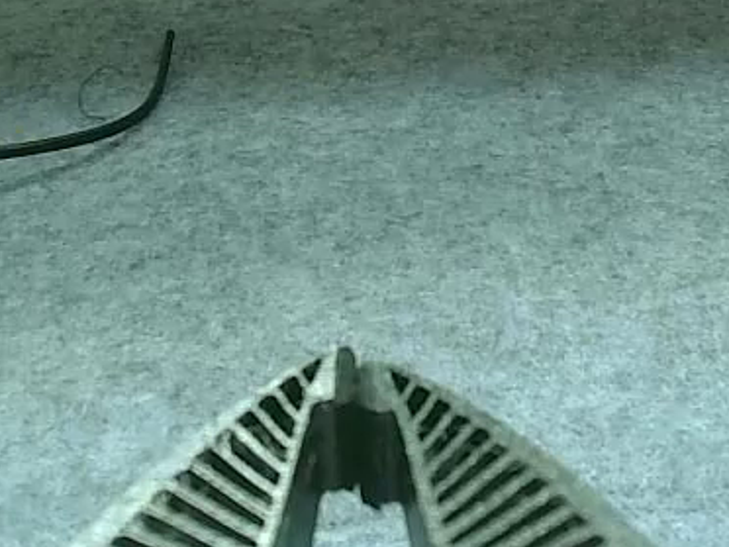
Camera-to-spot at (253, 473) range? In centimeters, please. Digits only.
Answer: 10.2
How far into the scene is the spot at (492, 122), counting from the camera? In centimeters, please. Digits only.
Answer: 33.5
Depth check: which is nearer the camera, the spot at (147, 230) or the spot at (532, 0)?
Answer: spot at (147, 230)
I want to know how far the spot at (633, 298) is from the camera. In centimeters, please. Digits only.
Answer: 26.8
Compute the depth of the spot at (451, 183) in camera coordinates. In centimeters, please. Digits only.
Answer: 31.0
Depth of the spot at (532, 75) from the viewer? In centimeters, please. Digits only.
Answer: 35.7
